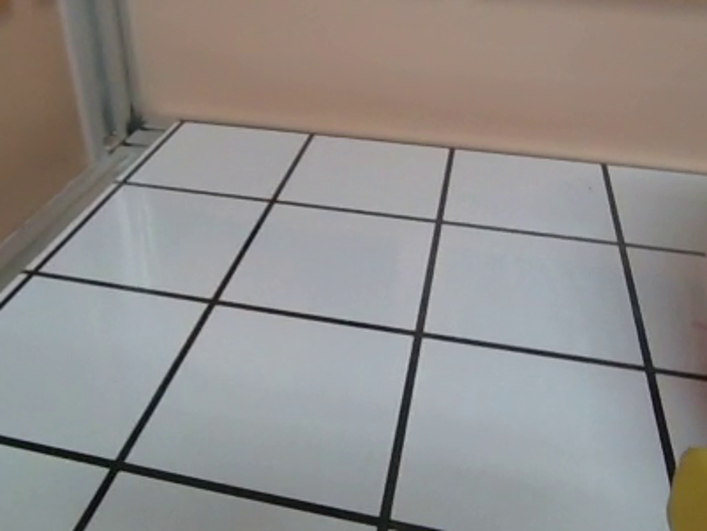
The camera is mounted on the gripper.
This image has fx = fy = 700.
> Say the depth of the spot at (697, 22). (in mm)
I'd estimate 442 mm.
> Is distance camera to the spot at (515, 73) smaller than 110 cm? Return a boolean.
true
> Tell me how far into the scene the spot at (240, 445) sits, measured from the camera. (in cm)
I'd estimate 27 cm.
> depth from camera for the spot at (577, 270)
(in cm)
The depth is 37 cm.
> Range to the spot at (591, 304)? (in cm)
I'd estimate 34 cm.
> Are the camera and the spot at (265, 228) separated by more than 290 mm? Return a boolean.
true
